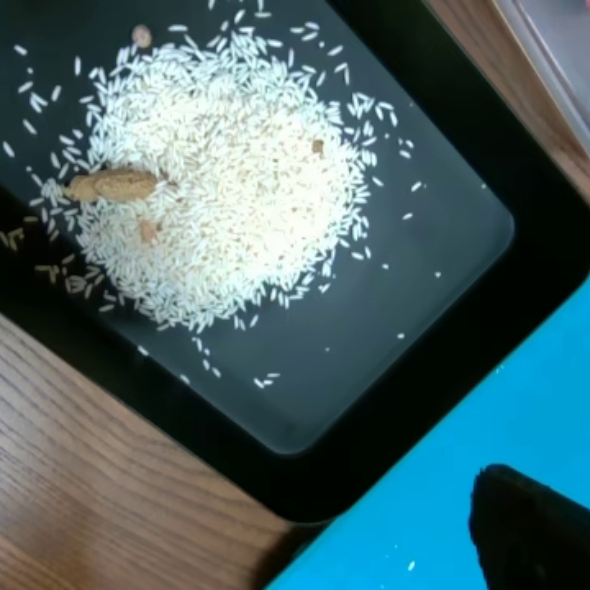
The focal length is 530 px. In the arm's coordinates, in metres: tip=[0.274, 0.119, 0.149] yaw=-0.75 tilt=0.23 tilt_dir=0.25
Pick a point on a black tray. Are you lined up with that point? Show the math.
Black tray: at (304, 441)
Where the gripper would land: (175, 283)
Error right in the image: about 0.066 m
Error up in the image: about -0.087 m
Image right, in the arm's axes = (cos(yaw), sin(yaw)) = (cos(-0.75), sin(-0.75)) = (0.732, -0.682)
Image up, in the arm's axes = (-sin(yaw), cos(yaw)) = (0.682, 0.732)
Move = error right * image right + error up * image up = 0.066 * (0.732, -0.682) + (-0.087) * (0.682, 0.732) = (-0.011, -0.109) m
Goal = tip + move = (0.274, 0.119) + (-0.011, -0.109) = (0.263, 0.010) m
Length of the move = sqrt((-0.011)^2 + (-0.109)^2) = 0.110 m
Lined up (within 0.02 m)? 0.110 >= 0.02, so no
